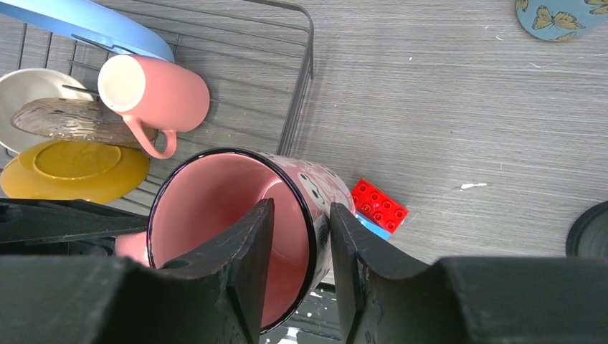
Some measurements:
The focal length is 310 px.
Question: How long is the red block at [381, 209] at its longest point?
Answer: Tip to tip, the red block at [381, 209] measures about 6.3 cm.

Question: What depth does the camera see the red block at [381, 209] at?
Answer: The range from the camera to the red block at [381, 209] is 34.3 cm.

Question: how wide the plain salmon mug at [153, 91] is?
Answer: A grasp on the plain salmon mug at [153, 91] requires a jaw opening of about 11.4 cm.

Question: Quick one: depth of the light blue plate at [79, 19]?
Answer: In camera coordinates, the light blue plate at [79, 19] has a depth of 26.9 cm.

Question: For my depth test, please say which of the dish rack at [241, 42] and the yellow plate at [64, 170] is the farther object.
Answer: Between the yellow plate at [64, 170] and the dish rack at [241, 42], the one that lies farther from the camera is the dish rack.

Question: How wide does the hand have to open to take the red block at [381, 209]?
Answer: Edge to edge, the red block at [381, 209] spans 3.1 cm.

